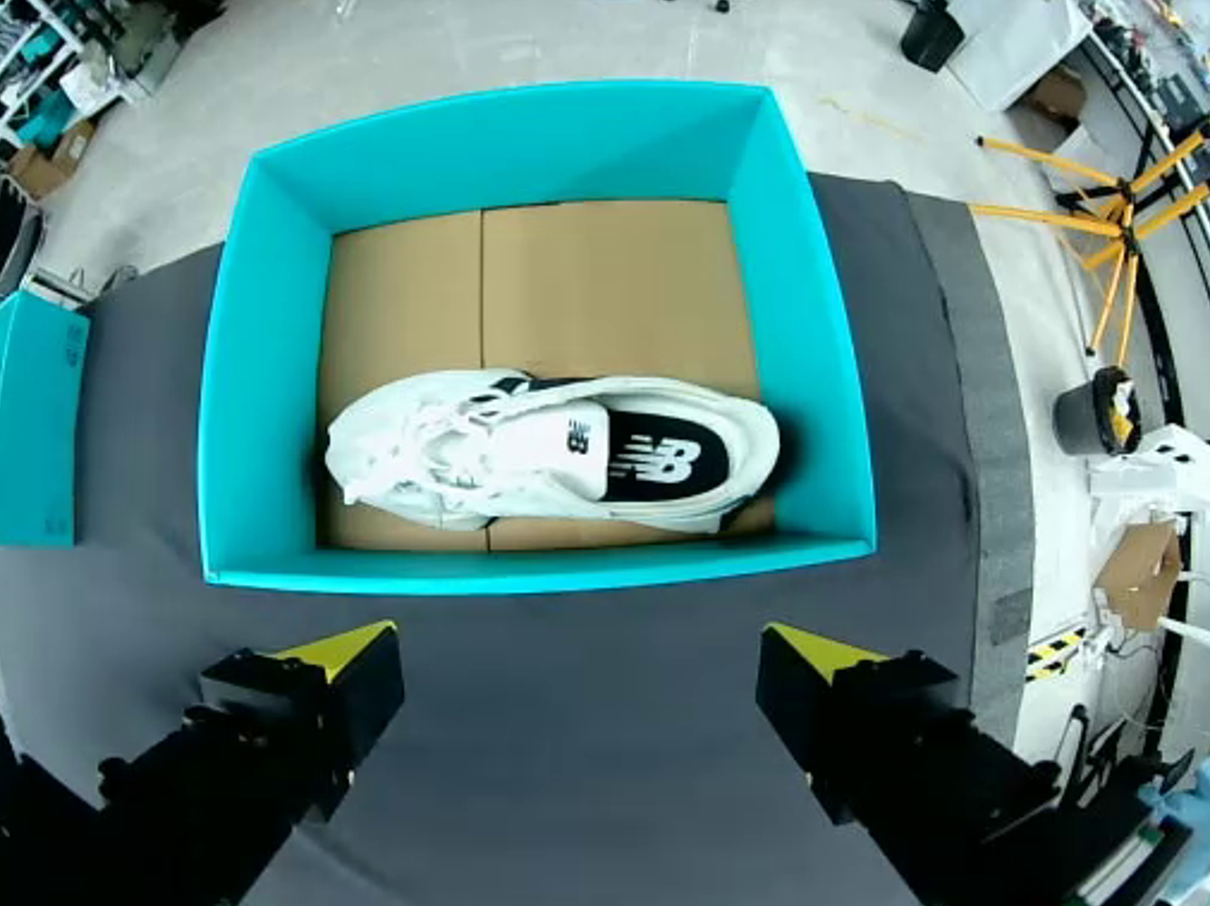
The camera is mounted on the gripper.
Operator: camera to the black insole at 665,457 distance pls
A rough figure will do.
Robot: 12 in
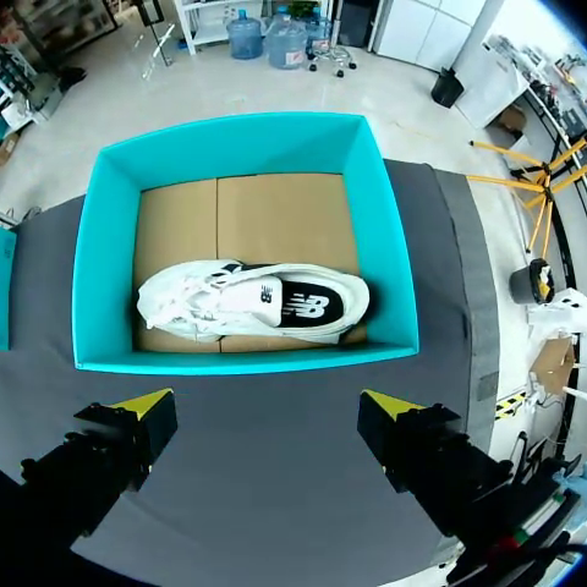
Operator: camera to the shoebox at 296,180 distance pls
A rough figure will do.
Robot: 15 in
